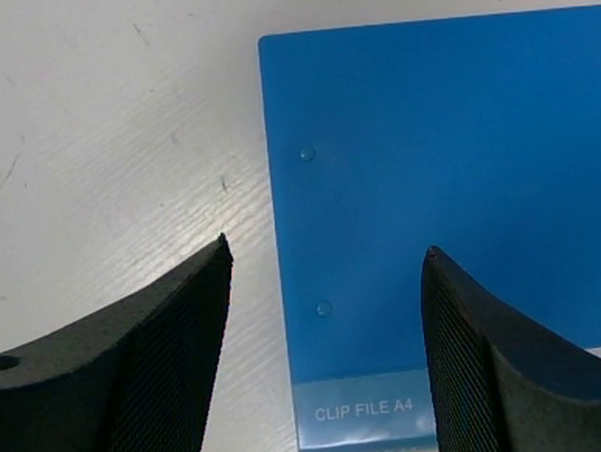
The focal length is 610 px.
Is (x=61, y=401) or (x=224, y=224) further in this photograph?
(x=224, y=224)

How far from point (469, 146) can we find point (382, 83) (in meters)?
0.062

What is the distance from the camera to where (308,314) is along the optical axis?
1.121ft

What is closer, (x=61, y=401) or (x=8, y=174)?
(x=61, y=401)

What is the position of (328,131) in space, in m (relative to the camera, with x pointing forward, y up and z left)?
(0.347, 0.055, -0.016)

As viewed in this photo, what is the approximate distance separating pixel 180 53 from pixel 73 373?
310mm

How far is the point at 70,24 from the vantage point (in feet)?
1.189

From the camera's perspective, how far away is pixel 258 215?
35.4cm

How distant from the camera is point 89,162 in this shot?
1.181 ft

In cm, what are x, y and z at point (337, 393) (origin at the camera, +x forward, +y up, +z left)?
(33.8, -9.1, -2.1)

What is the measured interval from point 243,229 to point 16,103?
0.153m

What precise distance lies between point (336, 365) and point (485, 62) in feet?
0.637

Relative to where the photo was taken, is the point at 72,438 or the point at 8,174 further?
the point at 8,174

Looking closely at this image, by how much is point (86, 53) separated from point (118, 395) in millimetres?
319

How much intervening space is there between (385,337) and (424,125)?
12.2 cm

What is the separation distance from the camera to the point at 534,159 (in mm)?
340

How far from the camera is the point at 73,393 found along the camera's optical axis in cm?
7.3

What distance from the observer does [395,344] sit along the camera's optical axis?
1.107ft

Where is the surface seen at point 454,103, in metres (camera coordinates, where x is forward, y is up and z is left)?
(0.345, 0.071, -0.090)

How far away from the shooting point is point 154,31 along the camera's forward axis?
36.0 cm

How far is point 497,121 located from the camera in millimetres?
343
